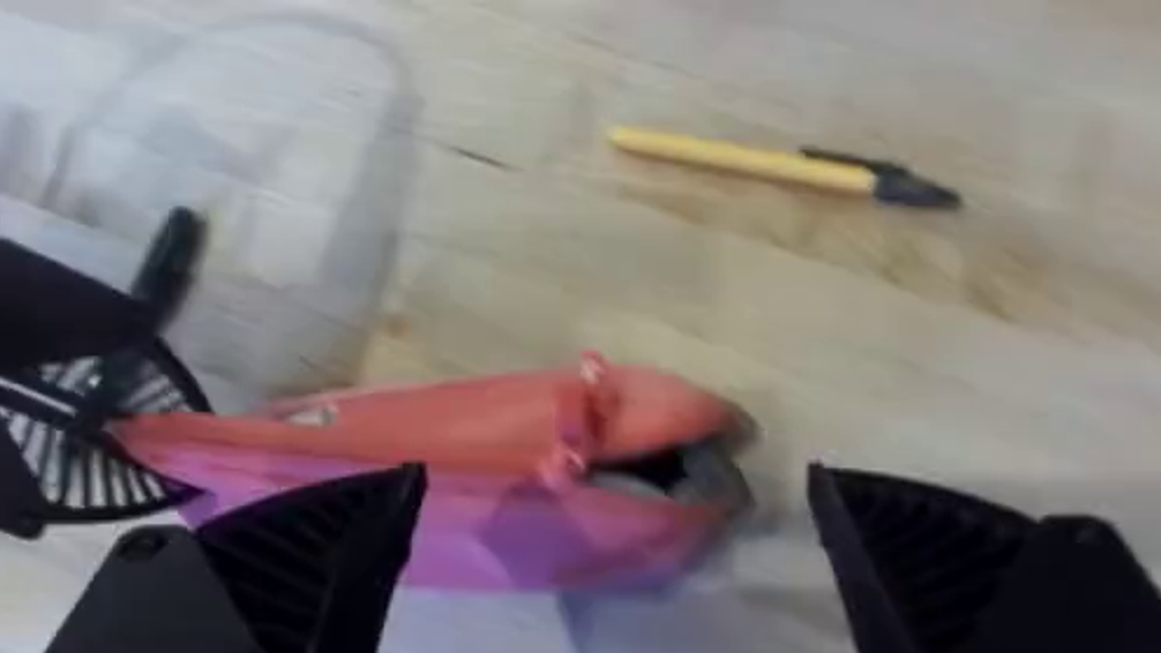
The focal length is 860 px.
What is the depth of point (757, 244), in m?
0.360
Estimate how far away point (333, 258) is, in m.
0.397
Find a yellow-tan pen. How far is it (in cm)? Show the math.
Pixel: (815, 167)
Endpoints: (612, 129), (955, 195)
Apparent span = sqrt((955 - 612)^2 + (195 - 129)^2) = 349 px
True span ≈ 14.5 cm
Distance from the camera = focal length * true span / apparent span = 860 * 14.5 / 349 = 35.7 cm
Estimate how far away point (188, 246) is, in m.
0.409
